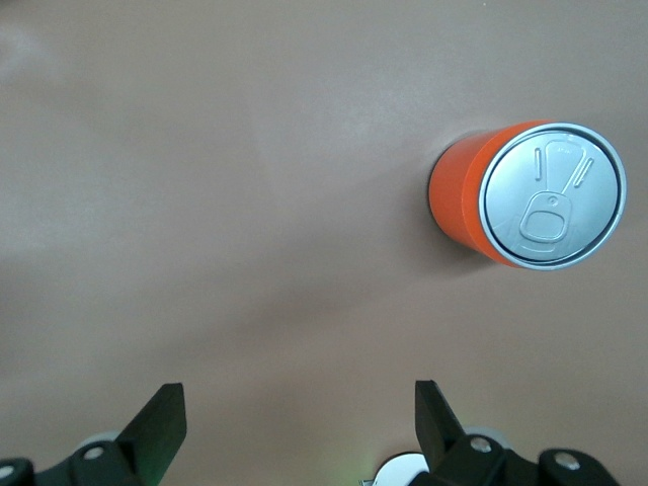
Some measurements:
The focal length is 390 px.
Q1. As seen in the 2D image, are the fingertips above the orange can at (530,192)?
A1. No.

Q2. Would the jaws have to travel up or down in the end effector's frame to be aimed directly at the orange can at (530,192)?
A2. Up.

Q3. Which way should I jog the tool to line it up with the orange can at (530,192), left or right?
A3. Right.

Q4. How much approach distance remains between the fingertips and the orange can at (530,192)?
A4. 279 millimeters.

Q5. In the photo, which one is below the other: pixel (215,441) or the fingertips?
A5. Pixel (215,441).

